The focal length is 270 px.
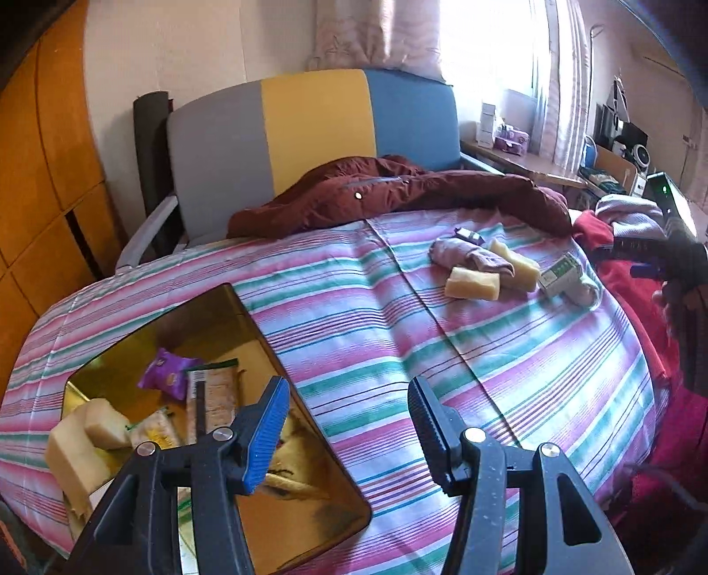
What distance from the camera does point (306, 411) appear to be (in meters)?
0.172

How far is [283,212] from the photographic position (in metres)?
0.397

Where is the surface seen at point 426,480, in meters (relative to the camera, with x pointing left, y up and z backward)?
(-0.061, -0.134, -0.176)

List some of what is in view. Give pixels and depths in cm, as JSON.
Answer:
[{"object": "striped sheet", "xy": [442, 354], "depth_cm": 26.2}]

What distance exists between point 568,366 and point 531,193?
38.3 centimetres

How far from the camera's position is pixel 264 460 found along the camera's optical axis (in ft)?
0.260

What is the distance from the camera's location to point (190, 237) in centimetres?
89.8

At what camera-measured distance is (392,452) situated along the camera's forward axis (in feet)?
0.642

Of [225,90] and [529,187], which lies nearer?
[529,187]

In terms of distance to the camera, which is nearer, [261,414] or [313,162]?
[261,414]

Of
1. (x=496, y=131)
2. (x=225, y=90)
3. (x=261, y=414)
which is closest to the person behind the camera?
(x=261, y=414)

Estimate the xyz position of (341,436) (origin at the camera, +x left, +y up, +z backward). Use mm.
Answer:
(5, -106, -209)

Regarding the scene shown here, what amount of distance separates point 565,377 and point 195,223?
111.3 centimetres

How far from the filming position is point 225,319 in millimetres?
304

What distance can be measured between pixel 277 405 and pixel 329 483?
10.4cm

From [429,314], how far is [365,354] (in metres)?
0.090

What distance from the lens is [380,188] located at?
452 millimetres

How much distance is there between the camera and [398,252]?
390 millimetres
